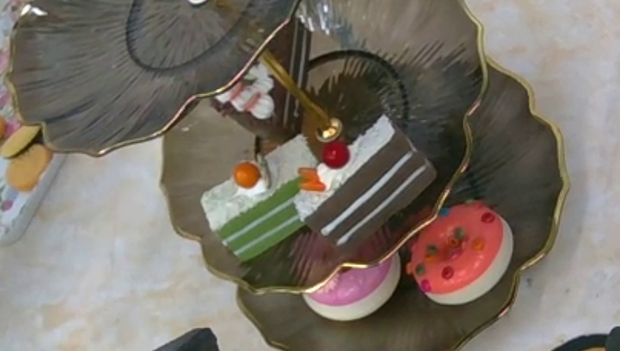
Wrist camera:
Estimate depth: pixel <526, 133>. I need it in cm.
Roughly 43.9 cm.
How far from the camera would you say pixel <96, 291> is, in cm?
Roughly 59.2 cm.
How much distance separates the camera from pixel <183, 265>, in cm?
Roughly 56.1 cm.
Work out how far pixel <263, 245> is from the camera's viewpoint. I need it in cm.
Roughly 36.4 cm.
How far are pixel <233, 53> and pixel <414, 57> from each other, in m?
Roughly 0.137 m.
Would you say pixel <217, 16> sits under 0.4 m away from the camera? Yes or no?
Yes.
